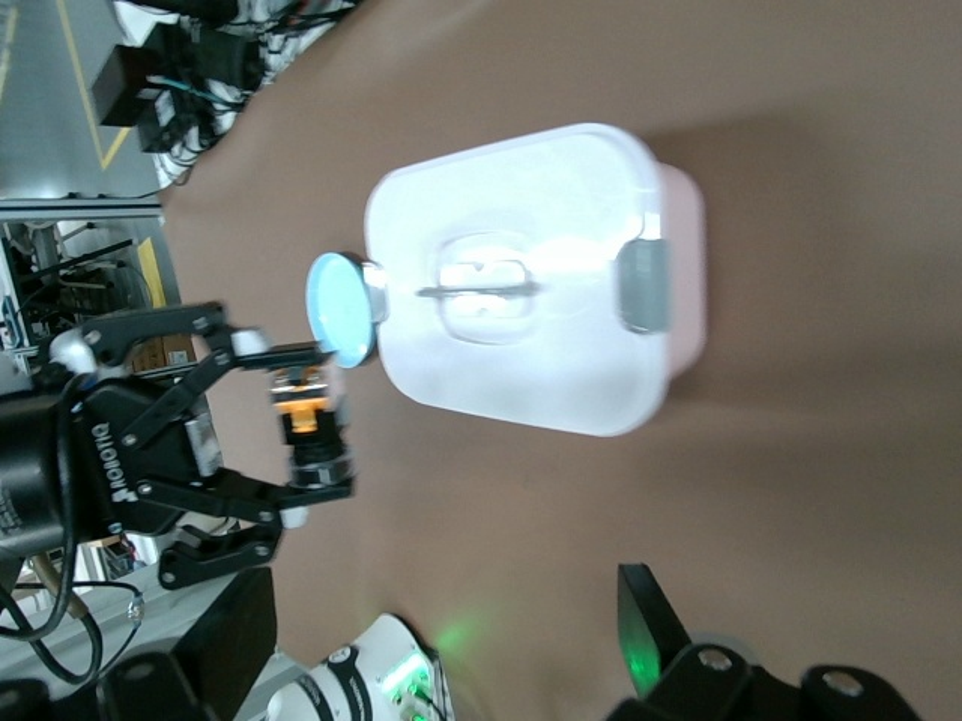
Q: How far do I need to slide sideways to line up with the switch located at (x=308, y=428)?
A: 7.5 centimeters to the left
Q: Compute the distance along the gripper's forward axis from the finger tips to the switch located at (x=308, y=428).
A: 12.8 centimeters
